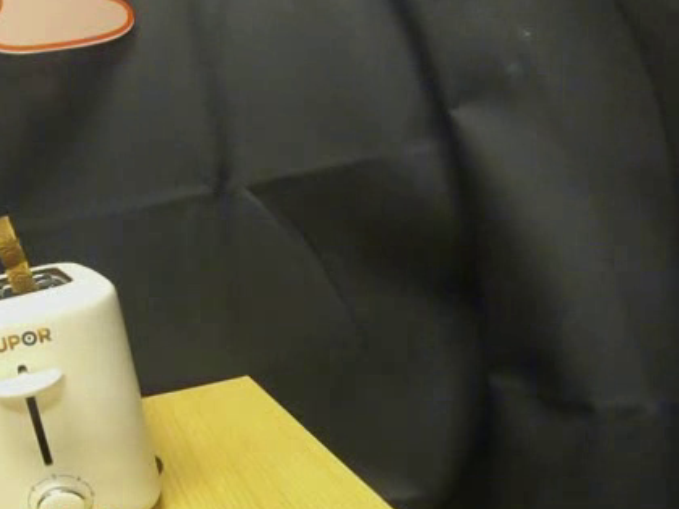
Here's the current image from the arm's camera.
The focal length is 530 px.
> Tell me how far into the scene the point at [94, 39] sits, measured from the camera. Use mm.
432 mm
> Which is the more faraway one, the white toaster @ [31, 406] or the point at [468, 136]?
the point at [468, 136]
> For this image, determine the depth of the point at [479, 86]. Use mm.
409 mm
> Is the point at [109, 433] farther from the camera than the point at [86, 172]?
no
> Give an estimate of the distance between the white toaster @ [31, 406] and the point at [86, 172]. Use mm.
297 mm
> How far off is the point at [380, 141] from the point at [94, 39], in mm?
292 mm
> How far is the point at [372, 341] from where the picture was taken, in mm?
491 mm
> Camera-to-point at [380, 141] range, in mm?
466 mm
